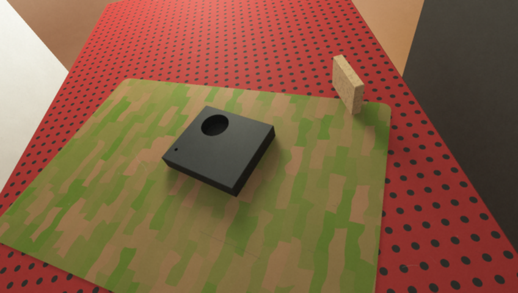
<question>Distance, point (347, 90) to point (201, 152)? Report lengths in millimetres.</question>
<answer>177 millimeters</answer>
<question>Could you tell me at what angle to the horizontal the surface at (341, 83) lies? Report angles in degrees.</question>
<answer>90°</answer>
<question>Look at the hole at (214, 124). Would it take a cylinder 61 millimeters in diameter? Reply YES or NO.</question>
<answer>NO</answer>
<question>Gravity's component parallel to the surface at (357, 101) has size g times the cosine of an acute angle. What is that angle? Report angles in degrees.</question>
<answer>0°</answer>
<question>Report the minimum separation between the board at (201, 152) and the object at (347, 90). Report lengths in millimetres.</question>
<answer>91 millimeters</answer>
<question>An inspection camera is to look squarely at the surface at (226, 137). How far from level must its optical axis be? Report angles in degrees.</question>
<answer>90°</answer>
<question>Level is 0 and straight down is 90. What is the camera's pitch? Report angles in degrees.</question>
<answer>51°</answer>
